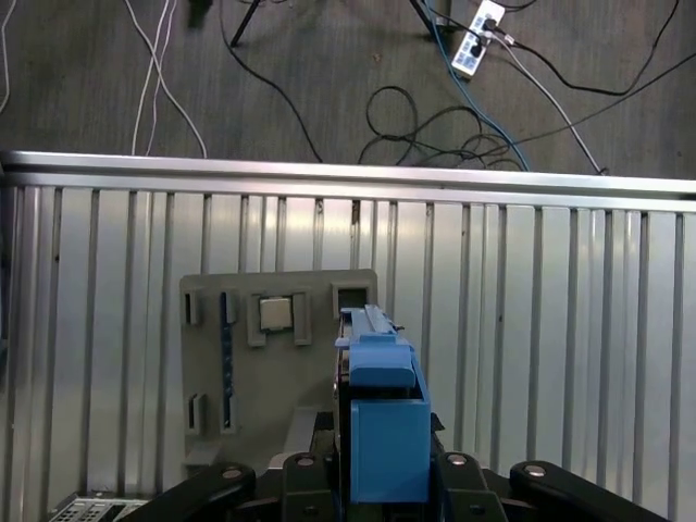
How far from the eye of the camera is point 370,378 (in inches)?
4.61

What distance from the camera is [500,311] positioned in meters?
0.472

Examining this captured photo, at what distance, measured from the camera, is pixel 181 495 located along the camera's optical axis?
0.097 m

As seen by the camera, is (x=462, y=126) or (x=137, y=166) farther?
(x=462, y=126)

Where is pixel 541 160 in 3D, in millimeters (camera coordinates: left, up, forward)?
(-609, 328, 1335)

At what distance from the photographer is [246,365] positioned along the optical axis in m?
0.451

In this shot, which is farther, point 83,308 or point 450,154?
point 450,154

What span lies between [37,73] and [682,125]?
201.7cm

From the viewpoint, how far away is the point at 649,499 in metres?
0.466

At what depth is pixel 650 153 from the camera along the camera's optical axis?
135.2cm

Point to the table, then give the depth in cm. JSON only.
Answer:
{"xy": [522, 325], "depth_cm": 46.8}

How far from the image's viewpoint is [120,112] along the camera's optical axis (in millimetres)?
1308

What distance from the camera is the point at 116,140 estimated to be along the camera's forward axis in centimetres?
130.5

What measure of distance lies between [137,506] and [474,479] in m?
0.450

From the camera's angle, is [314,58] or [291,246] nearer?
[291,246]

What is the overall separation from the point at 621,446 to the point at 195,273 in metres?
0.500

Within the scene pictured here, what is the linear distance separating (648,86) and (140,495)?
1.695 metres

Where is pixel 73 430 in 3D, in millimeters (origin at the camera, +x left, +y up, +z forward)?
(289, -175, 454)
